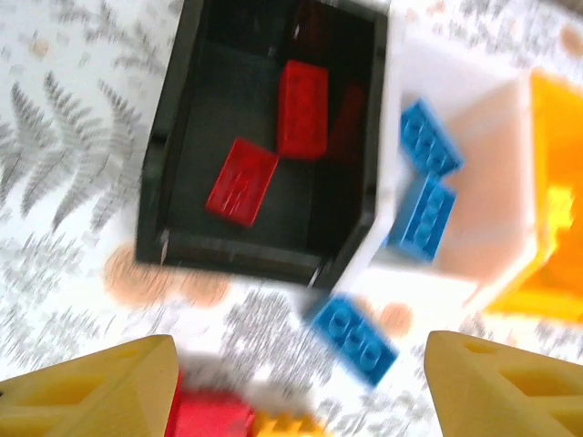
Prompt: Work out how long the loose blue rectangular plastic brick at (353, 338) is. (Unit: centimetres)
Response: about 6 centimeters

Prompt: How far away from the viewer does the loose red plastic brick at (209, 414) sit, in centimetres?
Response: about 19 centimeters

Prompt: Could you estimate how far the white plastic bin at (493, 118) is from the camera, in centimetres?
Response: about 27 centimeters

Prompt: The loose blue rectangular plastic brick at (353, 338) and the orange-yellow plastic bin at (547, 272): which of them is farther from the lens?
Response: the orange-yellow plastic bin

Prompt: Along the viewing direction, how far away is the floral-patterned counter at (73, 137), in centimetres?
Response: about 22 centimeters

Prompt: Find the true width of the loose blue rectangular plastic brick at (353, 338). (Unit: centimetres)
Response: about 3 centimeters

